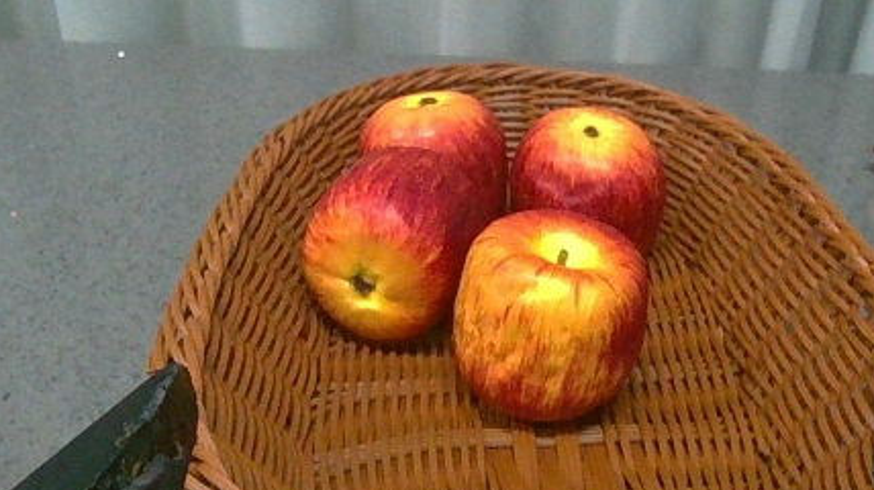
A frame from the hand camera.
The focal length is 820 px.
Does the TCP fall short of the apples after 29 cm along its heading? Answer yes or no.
no
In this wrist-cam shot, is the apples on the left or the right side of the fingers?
right
